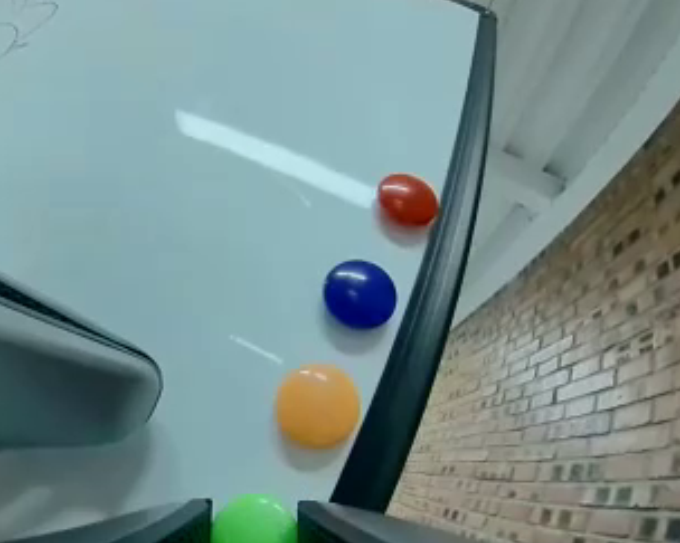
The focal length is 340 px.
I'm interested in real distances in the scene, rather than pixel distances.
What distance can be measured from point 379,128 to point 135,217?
139 mm

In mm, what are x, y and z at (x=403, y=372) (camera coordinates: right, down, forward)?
(24, 36, 123)

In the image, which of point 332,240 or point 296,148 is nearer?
point 332,240

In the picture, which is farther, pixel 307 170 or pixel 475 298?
pixel 475 298

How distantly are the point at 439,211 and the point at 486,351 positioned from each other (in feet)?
5.24

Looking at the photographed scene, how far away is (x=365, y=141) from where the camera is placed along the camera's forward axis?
0.613 feet

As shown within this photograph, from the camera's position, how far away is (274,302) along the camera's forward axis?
13.0 cm

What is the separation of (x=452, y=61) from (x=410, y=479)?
1826 millimetres

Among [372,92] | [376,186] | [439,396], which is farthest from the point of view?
[439,396]

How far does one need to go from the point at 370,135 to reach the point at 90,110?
0.17 metres

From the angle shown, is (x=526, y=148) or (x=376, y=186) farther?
(x=526, y=148)

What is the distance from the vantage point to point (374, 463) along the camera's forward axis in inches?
4.09

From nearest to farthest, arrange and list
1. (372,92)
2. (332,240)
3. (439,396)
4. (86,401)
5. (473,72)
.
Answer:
(86,401), (332,240), (372,92), (473,72), (439,396)

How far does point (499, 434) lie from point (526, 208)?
109.1 centimetres

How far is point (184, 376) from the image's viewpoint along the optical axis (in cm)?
10.8

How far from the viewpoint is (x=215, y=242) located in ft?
0.46

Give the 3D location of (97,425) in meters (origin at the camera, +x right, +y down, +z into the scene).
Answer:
(-0.062, 0.039, 0.067)

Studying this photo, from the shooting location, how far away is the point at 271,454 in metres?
0.10

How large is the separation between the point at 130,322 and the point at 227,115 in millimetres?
128

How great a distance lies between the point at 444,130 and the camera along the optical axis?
0.678 feet

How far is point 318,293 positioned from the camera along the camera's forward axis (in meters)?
0.14

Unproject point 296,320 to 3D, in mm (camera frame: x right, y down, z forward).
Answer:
(-16, 19, 128)

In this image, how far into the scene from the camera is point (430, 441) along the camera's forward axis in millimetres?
1616
